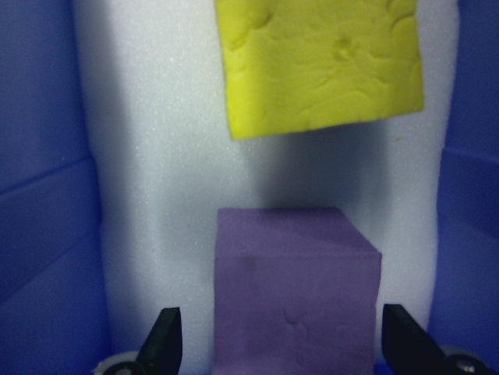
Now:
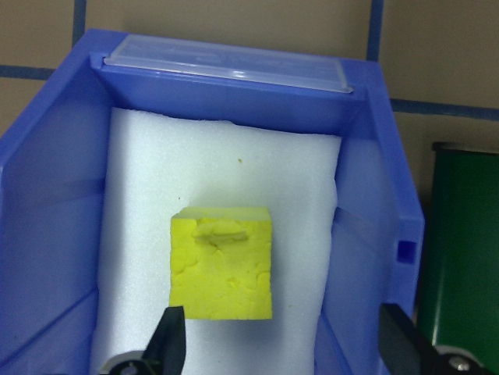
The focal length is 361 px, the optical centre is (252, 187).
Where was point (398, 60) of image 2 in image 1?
out of view
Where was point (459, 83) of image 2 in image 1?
out of view
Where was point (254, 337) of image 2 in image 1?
[346, 196]
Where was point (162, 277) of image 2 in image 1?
[191, 124]
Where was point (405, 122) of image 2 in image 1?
out of view
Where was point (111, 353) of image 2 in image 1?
[134, 254]
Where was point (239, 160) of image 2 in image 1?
out of view
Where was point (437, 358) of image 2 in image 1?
on the gripper
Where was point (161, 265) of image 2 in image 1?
[185, 104]
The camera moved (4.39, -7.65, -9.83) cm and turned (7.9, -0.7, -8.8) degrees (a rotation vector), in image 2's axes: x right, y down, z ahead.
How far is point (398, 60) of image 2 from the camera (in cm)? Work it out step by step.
Same point in image 1: out of view, so can't triangulate
Depth by eye: about 27.1 cm
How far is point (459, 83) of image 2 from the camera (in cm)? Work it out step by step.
Same point in image 1: out of view, so can't triangulate
Depth by eye: about 27.2 cm
